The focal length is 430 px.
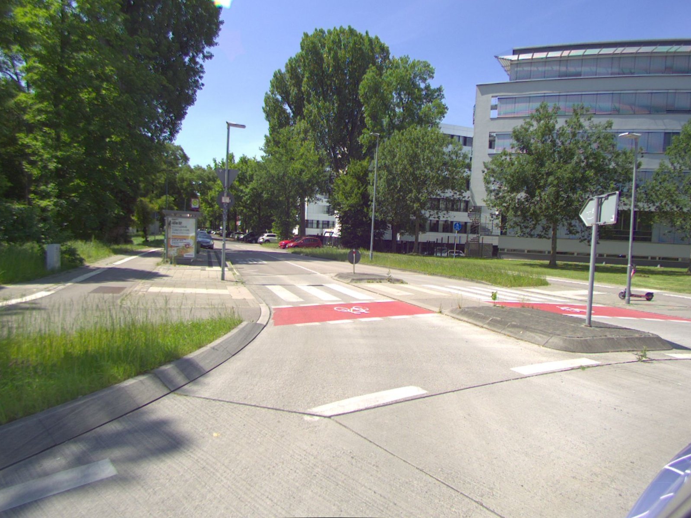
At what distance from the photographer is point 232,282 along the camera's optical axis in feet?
45.8

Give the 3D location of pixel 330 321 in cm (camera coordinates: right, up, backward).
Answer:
(-30, -115, -817)

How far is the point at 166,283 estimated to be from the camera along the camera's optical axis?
40.5 ft

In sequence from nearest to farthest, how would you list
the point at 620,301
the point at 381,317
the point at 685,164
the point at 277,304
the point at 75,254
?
the point at 381,317 < the point at 277,304 < the point at 620,301 < the point at 75,254 < the point at 685,164

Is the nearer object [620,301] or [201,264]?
[620,301]

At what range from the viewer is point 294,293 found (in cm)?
1204

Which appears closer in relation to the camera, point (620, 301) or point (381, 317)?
point (381, 317)

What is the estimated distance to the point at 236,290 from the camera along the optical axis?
39.7 ft

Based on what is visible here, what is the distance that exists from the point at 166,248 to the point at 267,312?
473 inches

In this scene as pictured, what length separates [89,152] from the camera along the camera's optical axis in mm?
26095

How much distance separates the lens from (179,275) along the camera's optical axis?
1469 cm

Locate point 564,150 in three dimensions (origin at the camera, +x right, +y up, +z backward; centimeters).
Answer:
(1513, 720, -3001)

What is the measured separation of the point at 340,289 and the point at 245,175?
58.4 m

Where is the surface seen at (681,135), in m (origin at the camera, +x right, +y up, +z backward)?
(22.82, 8.06, -29.67)

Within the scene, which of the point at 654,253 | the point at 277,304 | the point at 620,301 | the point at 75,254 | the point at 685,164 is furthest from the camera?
the point at 654,253

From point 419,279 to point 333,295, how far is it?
23.6ft

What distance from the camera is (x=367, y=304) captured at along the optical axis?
1041 cm

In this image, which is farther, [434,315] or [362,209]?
[362,209]

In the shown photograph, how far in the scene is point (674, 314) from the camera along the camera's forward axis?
38.3ft

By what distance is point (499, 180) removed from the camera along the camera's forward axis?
3321 cm

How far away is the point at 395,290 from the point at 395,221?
133ft

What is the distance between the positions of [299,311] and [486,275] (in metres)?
12.7

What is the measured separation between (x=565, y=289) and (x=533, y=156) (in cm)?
1579
